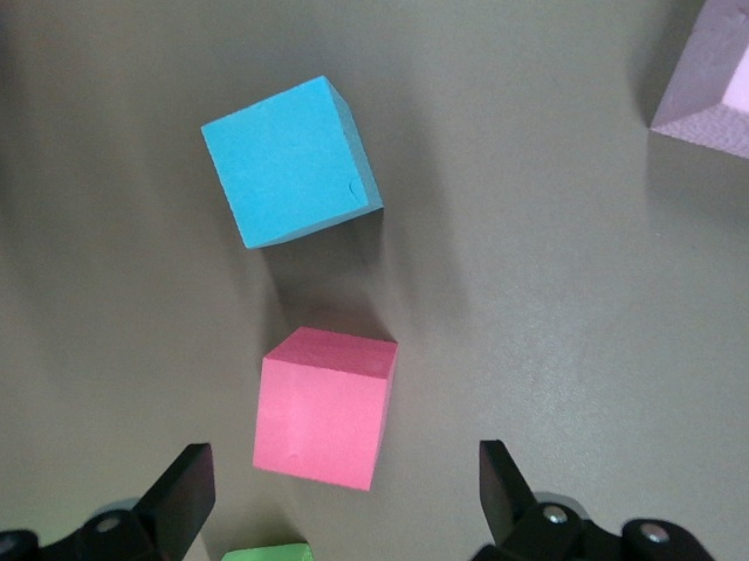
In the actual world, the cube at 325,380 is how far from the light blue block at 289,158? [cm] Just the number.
10.2

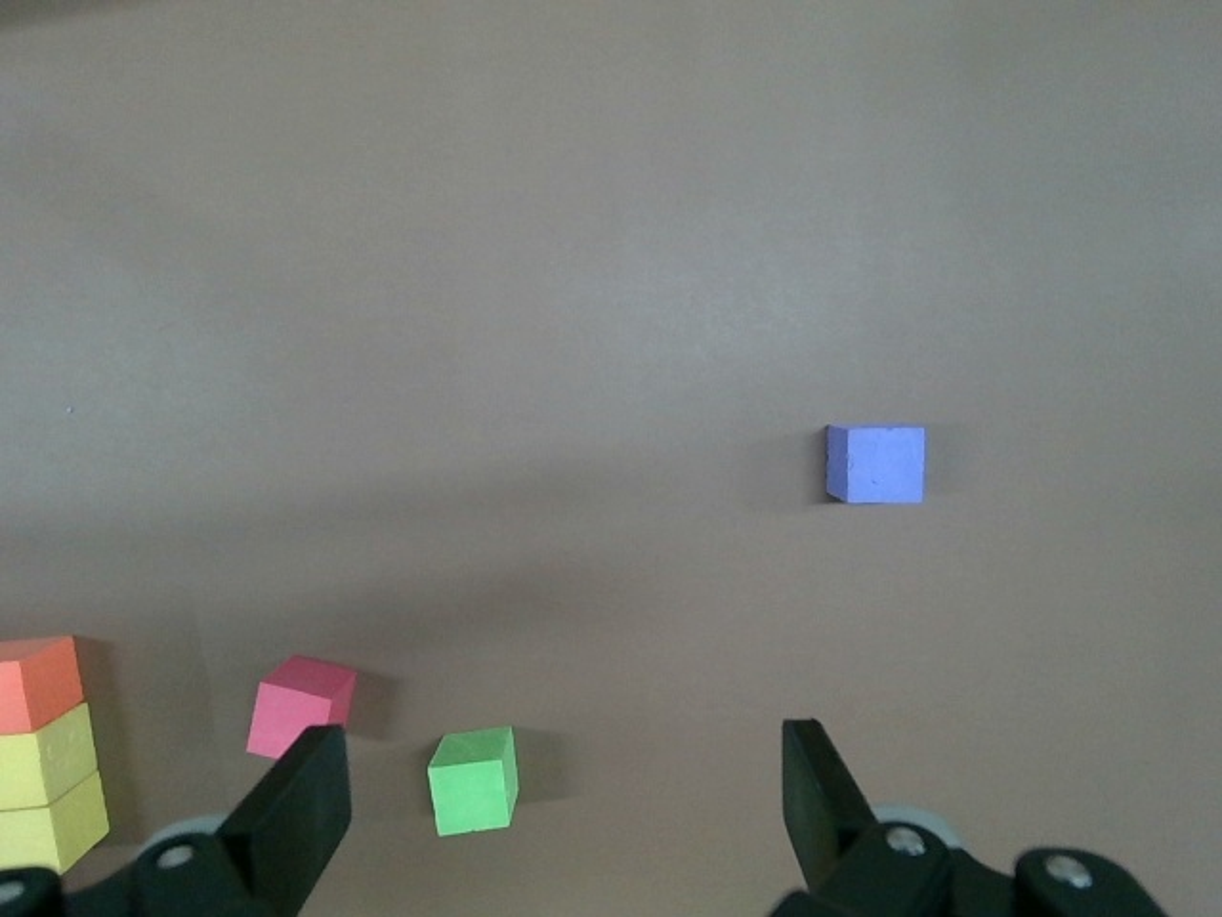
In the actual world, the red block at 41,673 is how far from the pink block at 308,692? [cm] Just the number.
22.8

